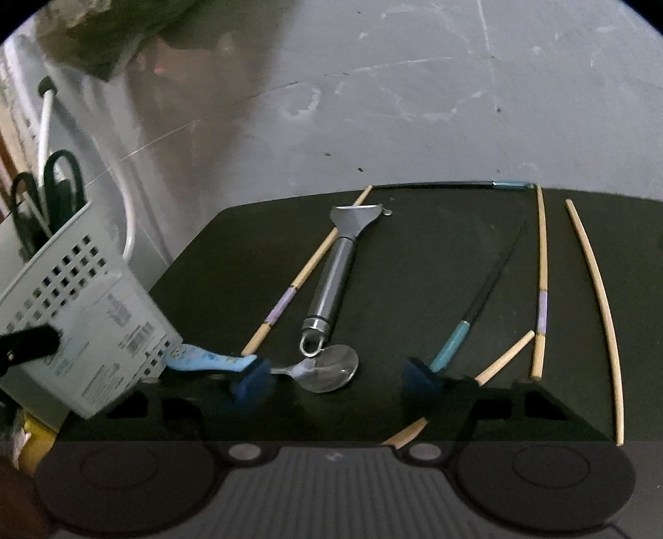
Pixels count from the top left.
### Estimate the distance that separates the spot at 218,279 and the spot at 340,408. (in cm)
18.7 cm

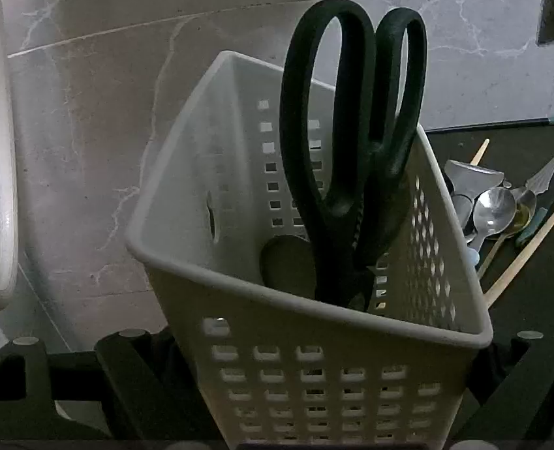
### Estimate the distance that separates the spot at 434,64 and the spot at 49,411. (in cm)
41.8 cm

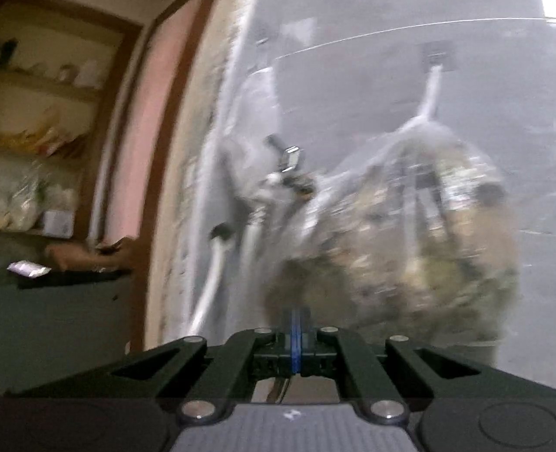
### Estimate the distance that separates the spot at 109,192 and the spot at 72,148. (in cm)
34.7 cm

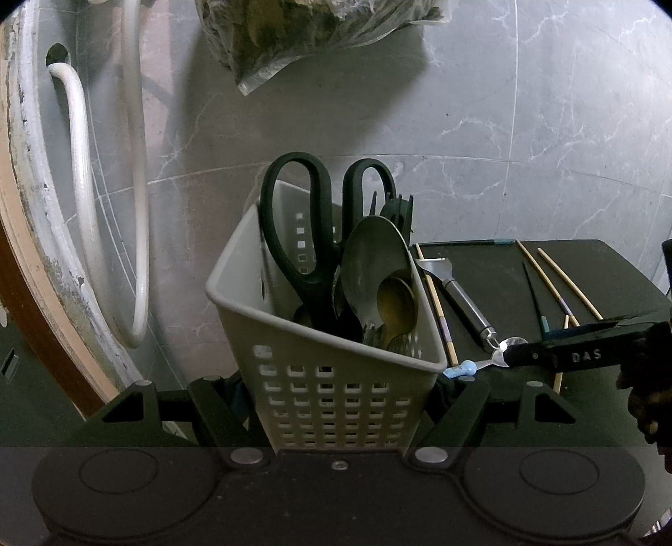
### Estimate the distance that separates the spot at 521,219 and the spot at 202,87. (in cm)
51.2 cm

